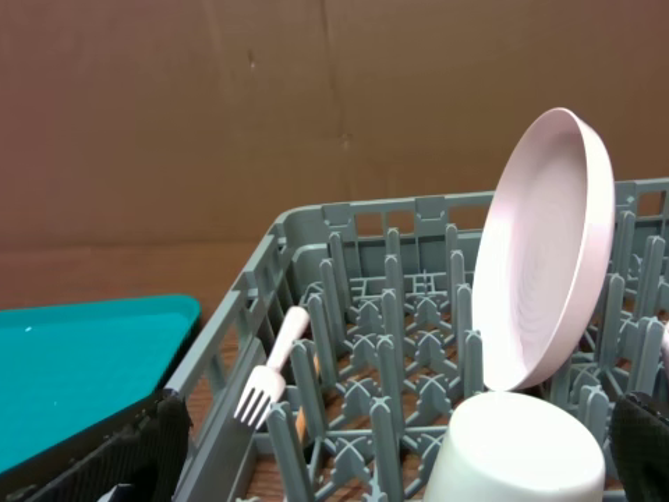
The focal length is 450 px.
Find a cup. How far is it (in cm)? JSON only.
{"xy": [519, 455], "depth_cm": 15.7}
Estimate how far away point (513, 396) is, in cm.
18.8
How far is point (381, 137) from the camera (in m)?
0.583
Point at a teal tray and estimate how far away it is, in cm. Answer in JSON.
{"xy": [60, 363], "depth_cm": 42.5}
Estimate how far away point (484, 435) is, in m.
0.165
